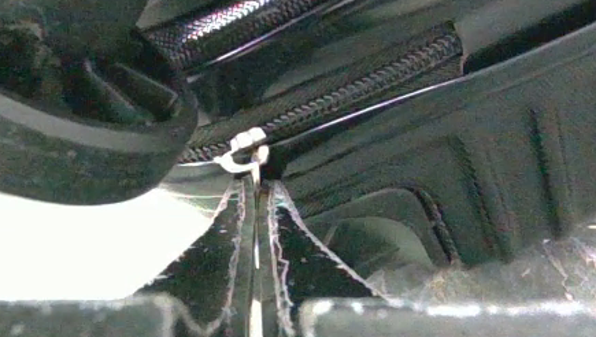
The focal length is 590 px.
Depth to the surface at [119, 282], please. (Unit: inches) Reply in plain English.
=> About 12.4 in.
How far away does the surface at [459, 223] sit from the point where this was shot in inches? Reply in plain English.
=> Roughly 7.2 in.
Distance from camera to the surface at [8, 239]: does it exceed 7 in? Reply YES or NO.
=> YES
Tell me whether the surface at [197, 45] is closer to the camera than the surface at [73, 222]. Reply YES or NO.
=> YES
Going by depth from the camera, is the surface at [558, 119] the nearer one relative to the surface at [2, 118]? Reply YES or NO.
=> NO
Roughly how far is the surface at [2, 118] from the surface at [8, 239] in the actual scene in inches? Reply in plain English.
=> About 14.3 in.
